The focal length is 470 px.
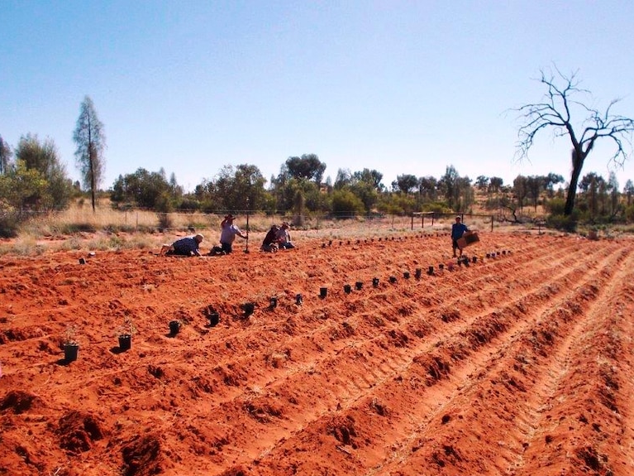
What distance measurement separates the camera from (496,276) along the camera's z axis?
13242mm

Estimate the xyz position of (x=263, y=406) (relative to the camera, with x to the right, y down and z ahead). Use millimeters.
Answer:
(-563, 1754, 4852)

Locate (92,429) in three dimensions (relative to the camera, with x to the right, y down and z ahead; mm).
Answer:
(-2012, 1714, 4131)

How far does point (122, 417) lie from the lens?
444cm

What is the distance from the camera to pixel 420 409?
17.4ft

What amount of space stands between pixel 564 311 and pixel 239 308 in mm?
6625

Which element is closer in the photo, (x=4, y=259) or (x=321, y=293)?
(x=321, y=293)

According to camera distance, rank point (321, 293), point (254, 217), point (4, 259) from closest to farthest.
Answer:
point (321, 293) → point (4, 259) → point (254, 217)

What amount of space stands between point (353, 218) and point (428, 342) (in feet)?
91.1

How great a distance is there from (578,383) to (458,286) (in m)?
5.35

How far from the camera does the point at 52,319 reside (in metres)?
7.00

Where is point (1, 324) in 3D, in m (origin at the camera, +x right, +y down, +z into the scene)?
(-4.51, 1.24, 6.54)

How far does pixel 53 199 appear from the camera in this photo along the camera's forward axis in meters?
22.5

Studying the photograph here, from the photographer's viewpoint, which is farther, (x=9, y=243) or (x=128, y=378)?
(x=9, y=243)

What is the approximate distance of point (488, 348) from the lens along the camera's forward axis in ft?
25.0

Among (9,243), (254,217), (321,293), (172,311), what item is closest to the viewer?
(172,311)

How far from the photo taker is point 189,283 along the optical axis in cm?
957

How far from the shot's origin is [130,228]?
20629 millimetres

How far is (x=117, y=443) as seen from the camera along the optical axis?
4013 millimetres

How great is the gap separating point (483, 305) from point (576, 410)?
486cm

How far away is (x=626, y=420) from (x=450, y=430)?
2.28 m

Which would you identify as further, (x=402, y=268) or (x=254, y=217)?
(x=254, y=217)

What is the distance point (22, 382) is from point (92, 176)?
2181 centimetres
